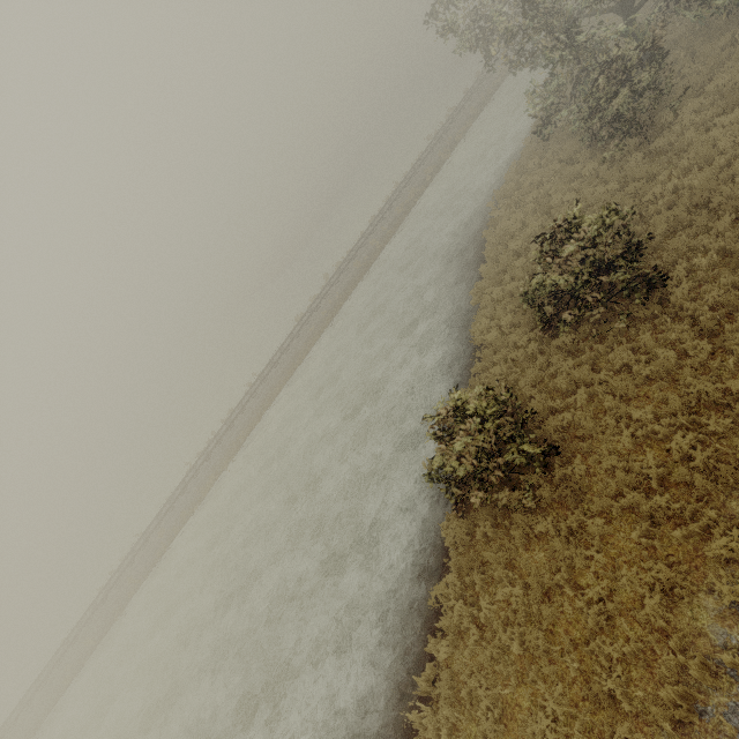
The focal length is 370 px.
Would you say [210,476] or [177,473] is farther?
[177,473]

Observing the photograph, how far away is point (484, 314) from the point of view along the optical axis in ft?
46.6

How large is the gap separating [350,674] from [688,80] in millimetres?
23891

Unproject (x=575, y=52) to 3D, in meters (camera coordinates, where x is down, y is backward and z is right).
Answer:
(-11.84, -13.80, 7.70)

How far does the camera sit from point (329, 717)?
9.77 meters

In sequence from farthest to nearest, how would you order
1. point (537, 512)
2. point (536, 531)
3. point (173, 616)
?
point (173, 616), point (537, 512), point (536, 531)

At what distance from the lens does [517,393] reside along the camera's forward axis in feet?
37.0

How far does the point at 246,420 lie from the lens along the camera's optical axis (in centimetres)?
2706

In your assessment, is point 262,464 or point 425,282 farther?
point 262,464

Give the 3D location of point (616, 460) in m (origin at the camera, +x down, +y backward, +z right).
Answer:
(1.97, -8.02, 5.35)

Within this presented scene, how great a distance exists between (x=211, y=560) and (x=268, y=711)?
10224 mm

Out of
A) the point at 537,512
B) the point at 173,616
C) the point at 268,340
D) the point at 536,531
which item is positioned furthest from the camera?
the point at 268,340

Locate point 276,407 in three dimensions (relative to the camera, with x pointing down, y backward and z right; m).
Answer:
(2.70, -26.59, -6.69)

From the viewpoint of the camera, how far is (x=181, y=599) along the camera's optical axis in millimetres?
19984

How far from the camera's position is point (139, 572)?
24719mm

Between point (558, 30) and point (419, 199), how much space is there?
1664 centimetres

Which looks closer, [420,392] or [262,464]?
[420,392]

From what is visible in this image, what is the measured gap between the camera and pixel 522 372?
11.7 metres

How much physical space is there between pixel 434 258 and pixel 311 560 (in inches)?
669

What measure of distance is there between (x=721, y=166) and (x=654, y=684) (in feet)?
43.2
